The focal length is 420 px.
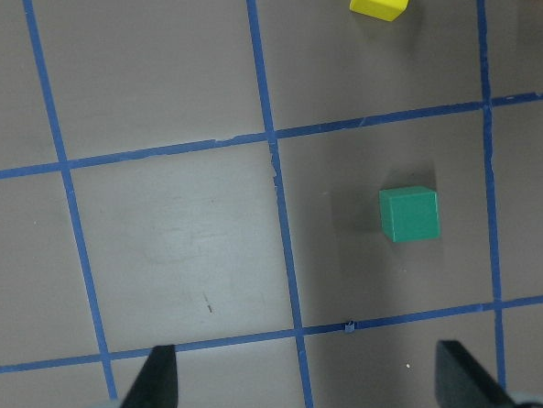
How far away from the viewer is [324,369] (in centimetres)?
52.4

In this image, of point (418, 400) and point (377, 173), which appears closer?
point (377, 173)

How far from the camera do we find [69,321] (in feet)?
1.689

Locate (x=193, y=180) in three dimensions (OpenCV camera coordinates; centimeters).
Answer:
(-8.9, -2.7, 48.5)

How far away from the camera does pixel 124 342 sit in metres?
0.519

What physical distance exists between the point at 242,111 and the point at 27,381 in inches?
16.81

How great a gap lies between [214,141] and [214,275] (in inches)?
6.19

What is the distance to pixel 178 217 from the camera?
1.616 ft

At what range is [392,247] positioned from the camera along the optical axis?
1.634 feet

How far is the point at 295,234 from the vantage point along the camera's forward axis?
1.626 ft

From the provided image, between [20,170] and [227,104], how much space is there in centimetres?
24.9

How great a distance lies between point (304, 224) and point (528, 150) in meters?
0.266

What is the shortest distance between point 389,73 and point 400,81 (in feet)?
0.048

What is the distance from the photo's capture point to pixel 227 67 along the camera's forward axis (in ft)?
1.522

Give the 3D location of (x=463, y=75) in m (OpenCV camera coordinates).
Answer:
(0.211, -0.141, 0.465)

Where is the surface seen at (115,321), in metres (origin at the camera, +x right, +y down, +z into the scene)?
(-0.188, 0.142, 0.515)

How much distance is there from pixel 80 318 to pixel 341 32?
450mm

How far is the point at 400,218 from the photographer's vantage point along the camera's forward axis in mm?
440

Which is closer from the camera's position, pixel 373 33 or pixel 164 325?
pixel 373 33

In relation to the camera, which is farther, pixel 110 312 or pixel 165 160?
pixel 110 312

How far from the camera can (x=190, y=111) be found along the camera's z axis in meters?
0.472
